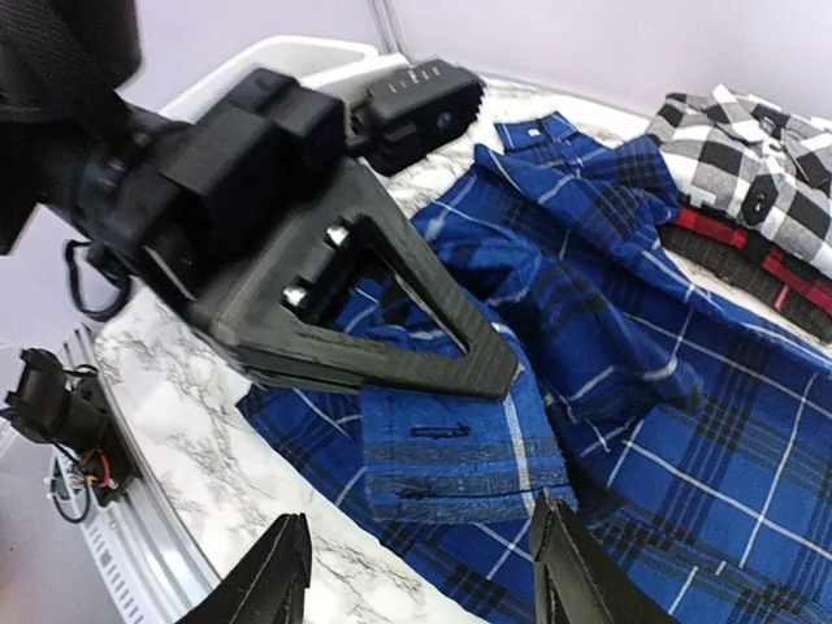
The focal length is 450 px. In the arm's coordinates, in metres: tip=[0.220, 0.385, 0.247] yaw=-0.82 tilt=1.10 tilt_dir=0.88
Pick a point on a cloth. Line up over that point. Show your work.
Cloth: pixel (749, 161)
Spot straight below the gripper: (489, 568)
Gap right in the picture ≈ 0.265 m
Gap up in the picture ≈ 0.249 m
Picture right, in the arm's axes = (cos(yaw), sin(yaw)) = (cos(-0.82), sin(-0.82)) = (0.682, -0.731)
Picture up, in the arm's axes = (-sin(yaw), cos(yaw)) = (0.731, 0.682)
Move = gap right × picture right + gap up × picture up = 0.265 × (0.682, -0.731) + 0.249 × (0.731, 0.682) = (0.363, -0.024) m
Goal = tip + move = (0.220, 0.385) + (0.363, -0.024) = (0.583, 0.361) m
Length of the move = √(0.363² + (-0.024)²) = 0.364 m
Lined up already (within 0.02 m)? 0.364 ≥ 0.02, so no
